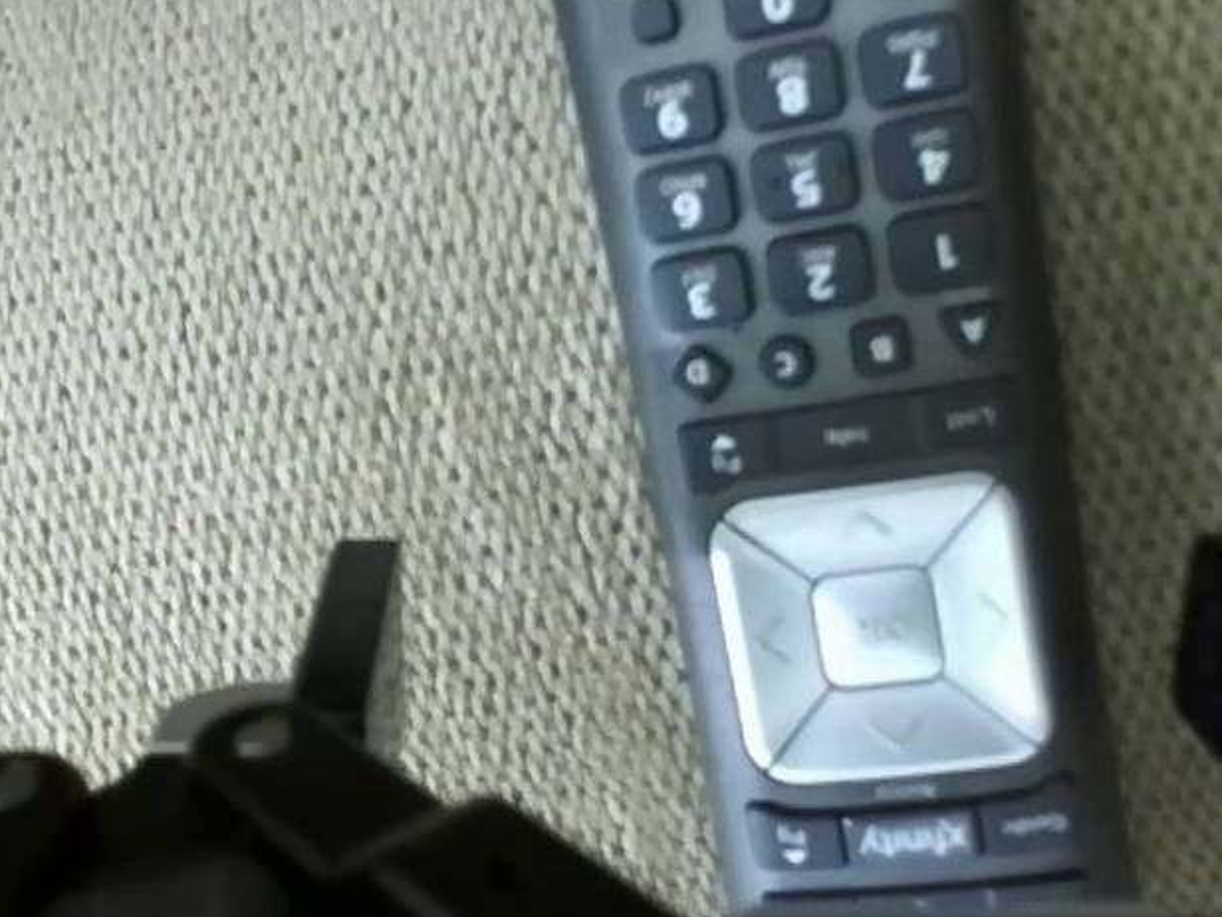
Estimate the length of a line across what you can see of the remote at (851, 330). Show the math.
Physical span ~ 4.5 cm
Endpoints: (629, 358), (1048, 307)
Apparent span = sqrt((1048 - 629)**2 + (358 - 307)**2) = 422 px
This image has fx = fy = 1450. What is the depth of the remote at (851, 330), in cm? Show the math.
Distance from the camera = focal length * physical span / apparent span = 1450 * 4.5 / 422 = 15.5 cm
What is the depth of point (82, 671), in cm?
20.9
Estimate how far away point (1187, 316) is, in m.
0.17
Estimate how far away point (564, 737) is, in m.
0.20
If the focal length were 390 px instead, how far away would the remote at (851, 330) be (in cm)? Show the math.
Distance from the camera = focal length * physical span / apparent span = 390 * 4.5 / 422 = 4.2 cm
